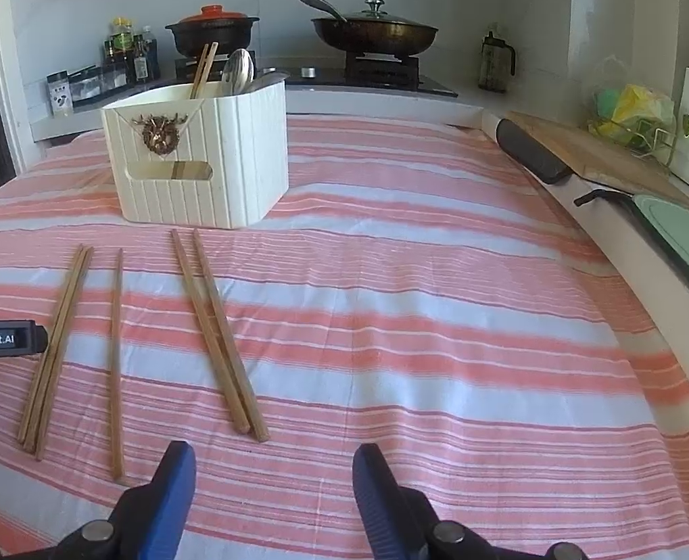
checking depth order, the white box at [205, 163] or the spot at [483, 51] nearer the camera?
the white box at [205, 163]
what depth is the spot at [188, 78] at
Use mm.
948 mm
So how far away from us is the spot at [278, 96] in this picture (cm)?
37.2 cm
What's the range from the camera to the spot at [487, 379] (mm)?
236 mm
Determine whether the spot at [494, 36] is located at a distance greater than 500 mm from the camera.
yes
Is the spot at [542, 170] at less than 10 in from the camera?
no
